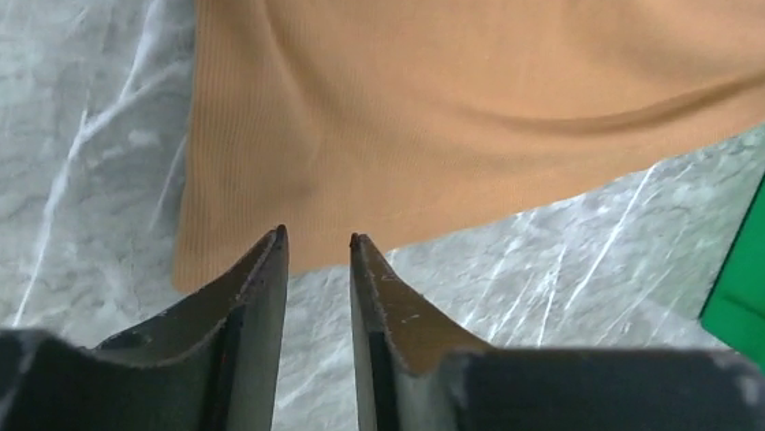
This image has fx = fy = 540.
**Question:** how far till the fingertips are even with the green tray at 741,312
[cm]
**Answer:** 9.3 cm

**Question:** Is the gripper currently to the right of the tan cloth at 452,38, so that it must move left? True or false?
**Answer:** False

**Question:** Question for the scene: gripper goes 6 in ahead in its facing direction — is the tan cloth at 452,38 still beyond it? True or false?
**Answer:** False

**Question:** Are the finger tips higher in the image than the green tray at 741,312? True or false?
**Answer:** True

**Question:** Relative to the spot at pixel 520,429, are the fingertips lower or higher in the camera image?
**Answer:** Higher

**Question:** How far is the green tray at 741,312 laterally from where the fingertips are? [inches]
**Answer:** 11.7 in right

